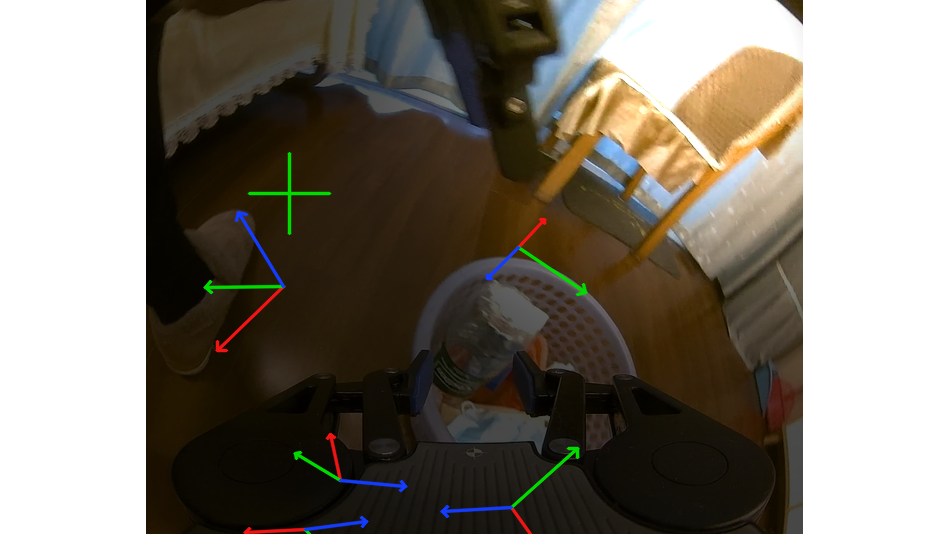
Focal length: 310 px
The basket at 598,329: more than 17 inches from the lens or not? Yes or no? No
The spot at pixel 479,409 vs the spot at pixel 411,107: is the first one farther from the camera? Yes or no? No
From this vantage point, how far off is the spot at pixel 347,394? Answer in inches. 3.3 inches
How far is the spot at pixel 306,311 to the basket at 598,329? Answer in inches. 14.8 inches
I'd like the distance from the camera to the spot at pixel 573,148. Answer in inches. 26.2 inches
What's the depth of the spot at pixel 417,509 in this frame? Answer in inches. 1.5 inches
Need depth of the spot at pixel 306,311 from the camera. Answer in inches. 14.7 inches
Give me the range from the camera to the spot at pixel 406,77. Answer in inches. 30.3 inches
